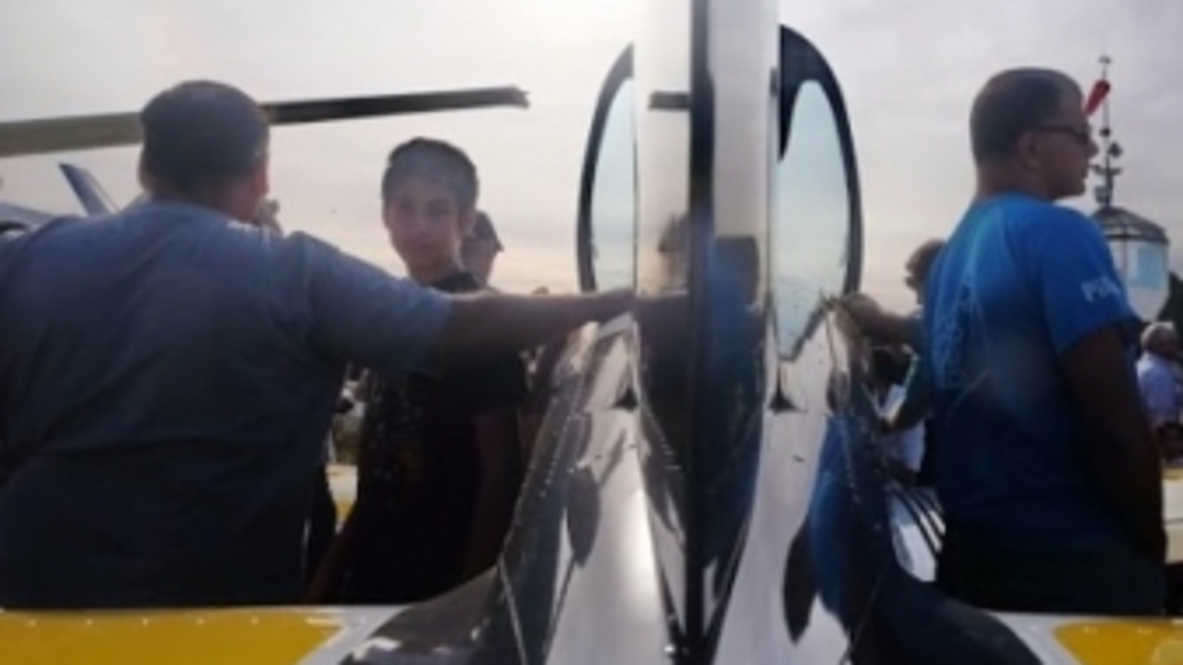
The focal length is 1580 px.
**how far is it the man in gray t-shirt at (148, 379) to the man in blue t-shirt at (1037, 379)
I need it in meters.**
about 1.4 m

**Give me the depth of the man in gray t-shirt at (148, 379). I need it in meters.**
about 2.3 m

